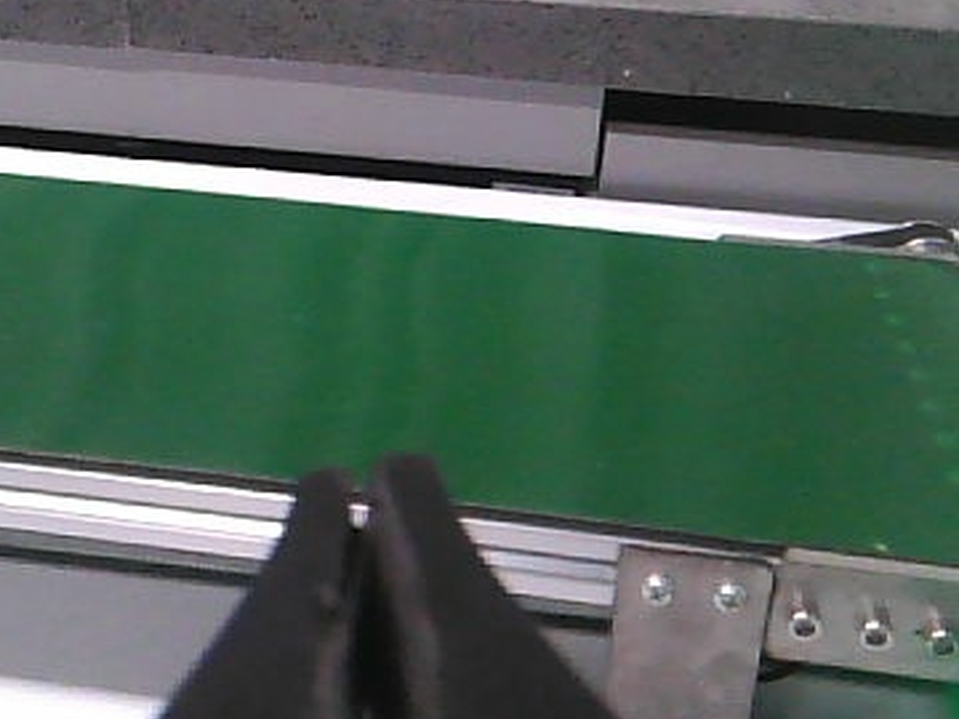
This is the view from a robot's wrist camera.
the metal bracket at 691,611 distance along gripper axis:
14.7cm
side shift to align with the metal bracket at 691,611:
Right 7.1cm
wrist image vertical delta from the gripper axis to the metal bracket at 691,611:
Down 11.8cm
